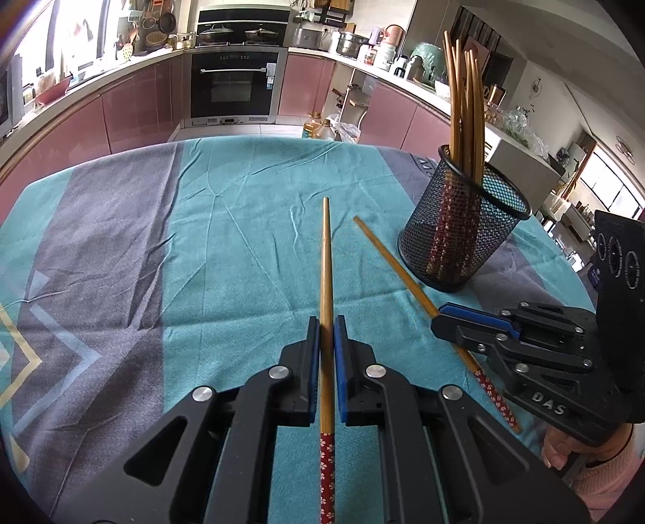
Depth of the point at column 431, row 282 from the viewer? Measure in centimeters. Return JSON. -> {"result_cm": 19.6}
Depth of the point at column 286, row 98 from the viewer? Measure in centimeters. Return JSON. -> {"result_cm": 190.8}
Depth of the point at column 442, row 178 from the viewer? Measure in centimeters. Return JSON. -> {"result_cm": 15.7}
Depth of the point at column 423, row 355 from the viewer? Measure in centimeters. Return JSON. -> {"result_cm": 15.5}
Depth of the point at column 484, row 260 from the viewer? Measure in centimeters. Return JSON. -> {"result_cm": 17.7}
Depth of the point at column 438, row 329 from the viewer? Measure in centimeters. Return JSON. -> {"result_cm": 14.8}
